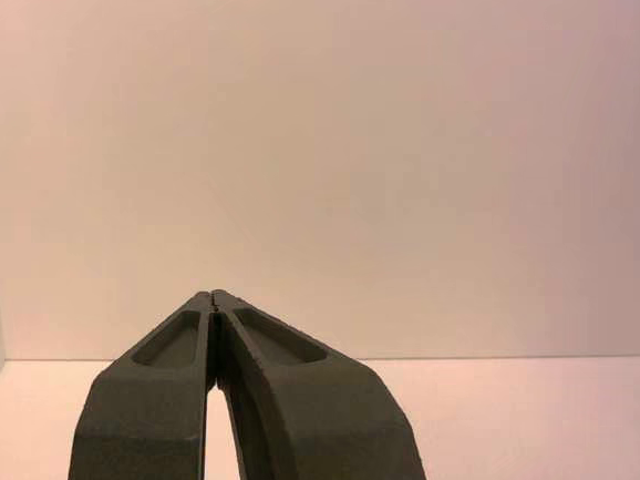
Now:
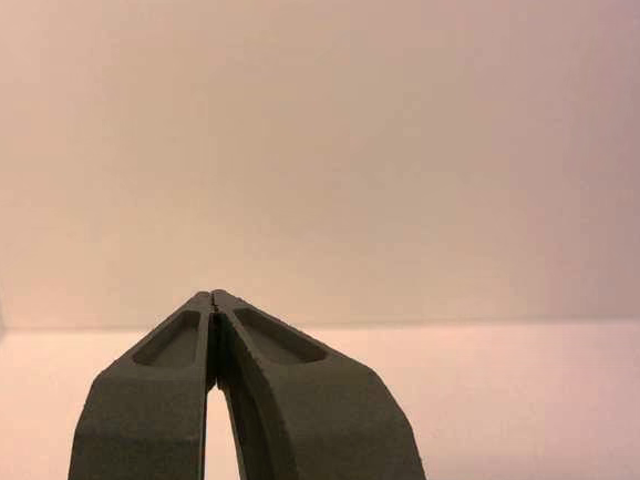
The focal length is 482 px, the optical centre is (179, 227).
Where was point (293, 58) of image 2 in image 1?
[293, 97]
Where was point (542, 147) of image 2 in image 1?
[533, 186]
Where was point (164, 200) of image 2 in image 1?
[166, 231]
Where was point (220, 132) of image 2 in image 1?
[222, 166]
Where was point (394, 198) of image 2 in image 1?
[391, 233]
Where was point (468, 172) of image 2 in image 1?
[463, 208]
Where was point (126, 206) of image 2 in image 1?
[129, 237]
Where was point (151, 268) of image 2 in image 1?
[152, 298]
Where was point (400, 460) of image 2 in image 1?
on the gripper
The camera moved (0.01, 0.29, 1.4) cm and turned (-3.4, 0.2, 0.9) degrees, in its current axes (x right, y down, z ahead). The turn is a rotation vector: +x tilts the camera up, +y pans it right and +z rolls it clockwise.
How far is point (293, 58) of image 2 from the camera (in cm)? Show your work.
Same point in image 1: (293, 97)
Lens distortion: small
Without the rotation = (293, 97) rotated by (3.4, -0.2, -0.9) degrees = (291, 64)
Parallax in y = 64 - 58 = 6 px, too small to triangulate
Depth ≈ 50.9 cm
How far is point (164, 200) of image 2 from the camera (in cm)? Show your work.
Same point in image 1: (166, 231)
Lens distortion: small
Without the rotation = (166, 231) rotated by (3.4, -0.2, -0.9) degrees = (164, 203)
Parallax in y = 203 - 200 = 3 px, too small to triangulate
Depth ≈ 58.9 cm
